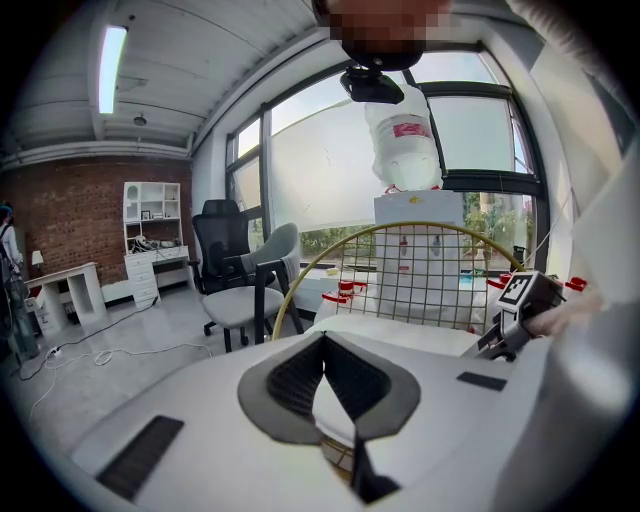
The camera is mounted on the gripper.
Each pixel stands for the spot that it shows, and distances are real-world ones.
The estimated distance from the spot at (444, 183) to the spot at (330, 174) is 94 centimetres.
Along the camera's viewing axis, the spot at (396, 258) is 42 centimetres out.
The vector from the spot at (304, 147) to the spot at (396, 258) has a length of 156 centimetres.
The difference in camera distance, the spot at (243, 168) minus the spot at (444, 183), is 118 centimetres.
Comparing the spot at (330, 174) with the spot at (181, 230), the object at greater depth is the spot at (181, 230).
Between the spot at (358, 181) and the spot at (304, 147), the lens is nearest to the spot at (358, 181).
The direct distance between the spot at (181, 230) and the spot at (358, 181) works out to 313 centimetres.
